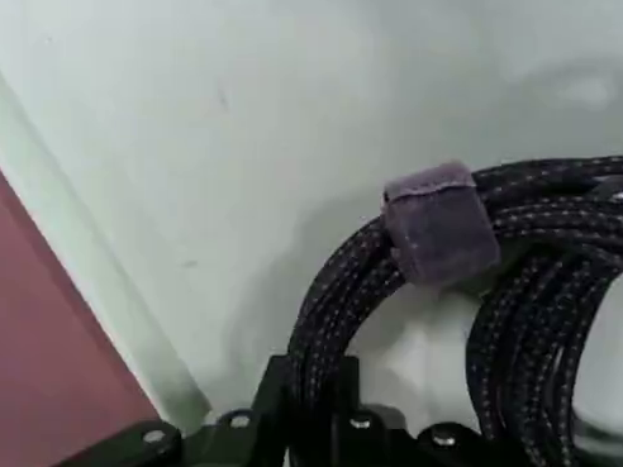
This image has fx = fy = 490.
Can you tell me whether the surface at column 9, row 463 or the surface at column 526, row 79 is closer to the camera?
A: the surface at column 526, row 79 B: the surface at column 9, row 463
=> A: the surface at column 526, row 79
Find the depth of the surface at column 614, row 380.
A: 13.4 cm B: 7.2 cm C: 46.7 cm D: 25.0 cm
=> A: 13.4 cm
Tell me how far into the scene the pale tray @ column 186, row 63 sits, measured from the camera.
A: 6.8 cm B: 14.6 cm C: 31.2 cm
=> B: 14.6 cm
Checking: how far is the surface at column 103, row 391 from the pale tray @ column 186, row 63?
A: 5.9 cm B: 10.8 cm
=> B: 10.8 cm
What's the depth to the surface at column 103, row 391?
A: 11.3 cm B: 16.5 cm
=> B: 16.5 cm
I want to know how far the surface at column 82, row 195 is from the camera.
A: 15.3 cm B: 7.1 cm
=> A: 15.3 cm
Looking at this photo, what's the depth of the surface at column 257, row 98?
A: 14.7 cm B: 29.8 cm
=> A: 14.7 cm
